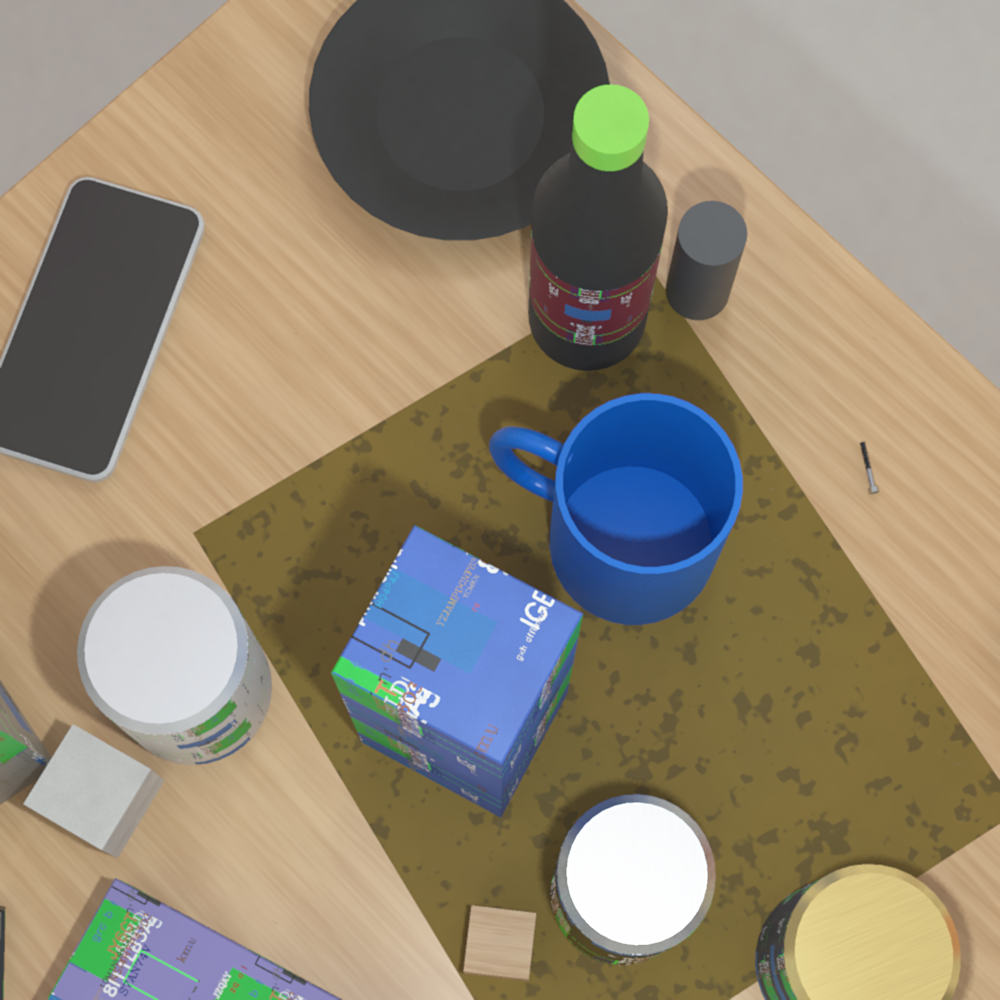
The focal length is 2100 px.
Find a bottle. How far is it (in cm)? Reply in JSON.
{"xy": [597, 236], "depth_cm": 90.0}
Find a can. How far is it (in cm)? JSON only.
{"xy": [632, 879], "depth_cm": 86.9}
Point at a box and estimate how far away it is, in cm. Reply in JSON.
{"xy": [458, 670], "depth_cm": 81.7}
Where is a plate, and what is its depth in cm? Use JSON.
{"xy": [450, 108], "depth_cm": 108.5}
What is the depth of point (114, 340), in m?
1.05
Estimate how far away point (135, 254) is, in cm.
106.0
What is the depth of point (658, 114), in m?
1.09
